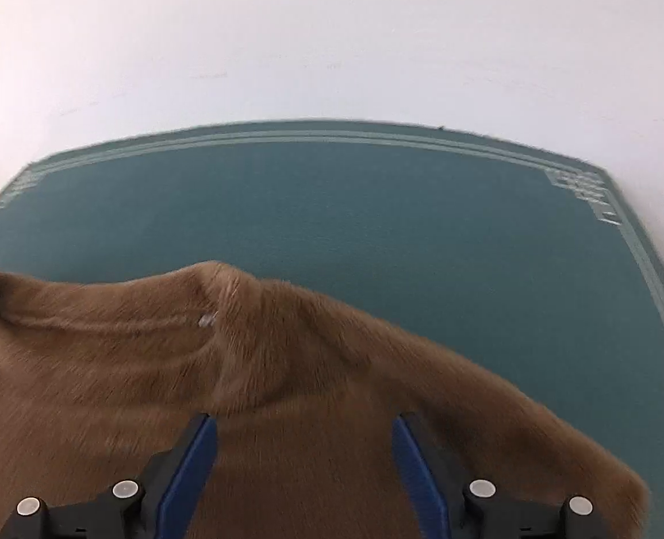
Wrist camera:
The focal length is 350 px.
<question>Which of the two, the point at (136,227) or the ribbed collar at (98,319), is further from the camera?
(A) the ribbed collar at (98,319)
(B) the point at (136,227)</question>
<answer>B</answer>
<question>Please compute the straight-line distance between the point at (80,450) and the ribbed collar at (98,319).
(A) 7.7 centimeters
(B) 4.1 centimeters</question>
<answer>A</answer>
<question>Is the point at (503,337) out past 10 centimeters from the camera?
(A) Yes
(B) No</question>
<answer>A</answer>
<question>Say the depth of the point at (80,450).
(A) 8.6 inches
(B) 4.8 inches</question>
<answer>B</answer>
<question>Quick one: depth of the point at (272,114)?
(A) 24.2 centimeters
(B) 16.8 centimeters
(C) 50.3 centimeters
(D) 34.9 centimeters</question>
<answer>D</answer>
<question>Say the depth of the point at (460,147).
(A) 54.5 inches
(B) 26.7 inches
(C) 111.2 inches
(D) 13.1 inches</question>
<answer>D</answer>
